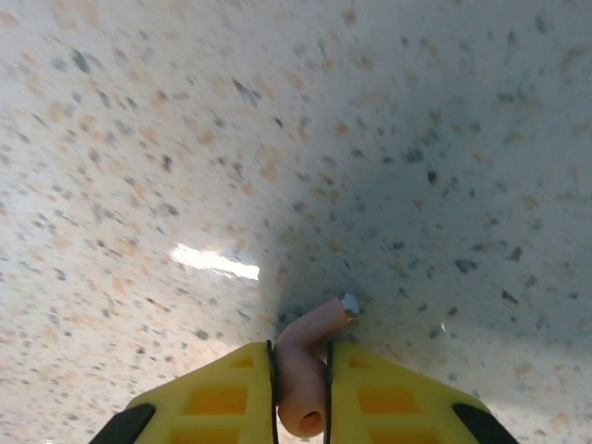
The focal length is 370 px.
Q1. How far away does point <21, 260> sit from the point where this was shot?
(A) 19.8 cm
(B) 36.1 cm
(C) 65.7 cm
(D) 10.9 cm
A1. (D) 10.9 cm

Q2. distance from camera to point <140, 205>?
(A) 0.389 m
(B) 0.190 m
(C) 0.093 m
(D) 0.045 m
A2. (C) 0.093 m

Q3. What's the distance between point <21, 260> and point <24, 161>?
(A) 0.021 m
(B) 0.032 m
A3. (B) 0.032 m

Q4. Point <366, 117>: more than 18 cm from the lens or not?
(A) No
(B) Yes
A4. (A) No

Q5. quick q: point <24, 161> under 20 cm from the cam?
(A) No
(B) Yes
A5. (B) Yes

